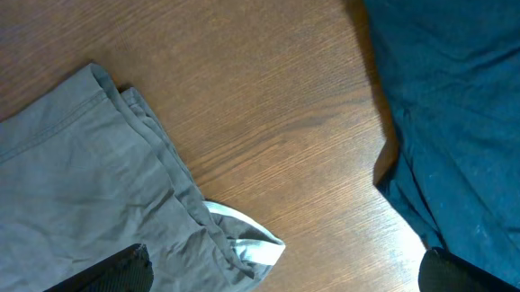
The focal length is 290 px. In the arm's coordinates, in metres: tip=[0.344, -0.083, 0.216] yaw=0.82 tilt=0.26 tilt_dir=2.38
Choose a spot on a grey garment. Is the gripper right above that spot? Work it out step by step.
Grey garment: at (101, 194)
Where the gripper would land: (285, 151)
Offset right in the picture ≈ -0.211 m
Offset up in the picture ≈ -0.051 m
Picture right, in the arm's axes = (cos(yaw), sin(yaw)) = (cos(0.82), sin(0.82)) = (0.682, 0.731)
Picture up, in the arm's axes = (-sin(yaw), cos(yaw)) = (-0.731, 0.682)
Move = offset right × picture right + offset up × picture up = -0.211 × (0.682, 0.731) + (-0.051) × (-0.731, 0.682) = (-0.107, -0.189) m
Goal = tip + move = (0.344, -0.083) + (-0.107, -0.189) = (0.237, -0.272) m
Length of the move = √((-0.107)² + (-0.189)²) = 0.217 m
Lined up (within 0.02 m)? 0.217 ≥ 0.02, so no
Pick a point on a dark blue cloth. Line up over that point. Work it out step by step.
Dark blue cloth: at (474, 50)
Where the gripper would land: (285, 151)
Offset right in the picture ≈ 0.172 m
Offset up in the picture ≈ 0.100 m
Picture right, in the arm's axes = (cos(yaw), sin(yaw)) = (cos(0.82), sin(0.82)) = (0.682, 0.731)
Picture up, in the arm's axes = (-sin(yaw), cos(yaw)) = (-0.731, 0.682)
Move = offset right × picture right + offset up × picture up = 0.172 × (0.682, 0.731) + 0.100 × (-0.731, 0.682) = (0.044, 0.194) m
Goal = tip + move = (0.344, -0.083) + (0.044, 0.194) = (0.388, 0.111) m
Length of the move = √(0.044² + 0.194²) = 0.199 m
Lined up before the move (within 0.02 m)? 0.199 ≥ 0.02, so no
